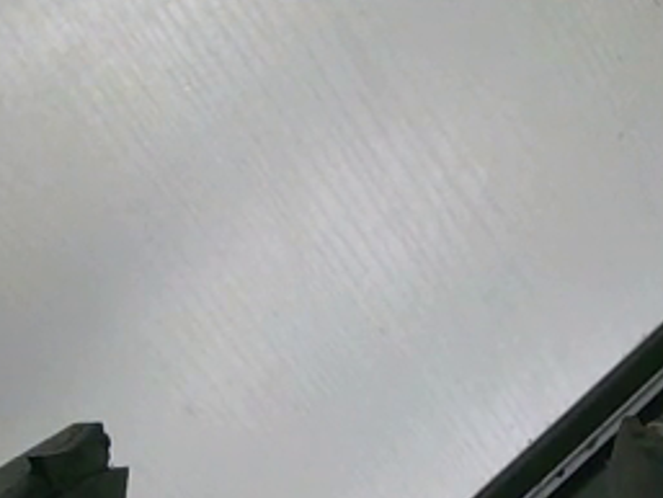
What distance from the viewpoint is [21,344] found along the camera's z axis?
1.029 ft

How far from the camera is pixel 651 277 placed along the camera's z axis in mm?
403

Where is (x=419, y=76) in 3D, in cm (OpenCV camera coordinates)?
(3.0, -5.8, 34.9)

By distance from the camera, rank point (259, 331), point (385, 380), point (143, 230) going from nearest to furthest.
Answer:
point (143, 230)
point (259, 331)
point (385, 380)

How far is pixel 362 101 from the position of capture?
1.122 ft

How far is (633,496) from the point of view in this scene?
0.134 metres

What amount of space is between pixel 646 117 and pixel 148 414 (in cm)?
21.6

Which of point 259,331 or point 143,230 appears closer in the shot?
point 143,230

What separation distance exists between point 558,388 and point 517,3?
0.148m

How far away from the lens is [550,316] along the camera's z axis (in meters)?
0.388

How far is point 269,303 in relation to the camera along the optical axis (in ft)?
1.122

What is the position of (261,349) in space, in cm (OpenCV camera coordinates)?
(-2.3, 3.5, 34.4)

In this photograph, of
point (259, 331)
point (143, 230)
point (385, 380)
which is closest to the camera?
point (143, 230)

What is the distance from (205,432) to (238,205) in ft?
0.254

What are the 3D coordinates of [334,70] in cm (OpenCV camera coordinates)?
(0.1, -5.7, 33.7)

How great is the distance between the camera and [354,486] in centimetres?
36.8

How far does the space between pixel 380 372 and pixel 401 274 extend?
36mm

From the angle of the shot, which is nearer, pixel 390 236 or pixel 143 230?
pixel 143 230

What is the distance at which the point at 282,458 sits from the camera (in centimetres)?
35.5

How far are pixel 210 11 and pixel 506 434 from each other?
0.635 feet

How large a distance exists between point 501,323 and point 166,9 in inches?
6.51

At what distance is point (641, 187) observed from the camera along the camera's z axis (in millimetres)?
394
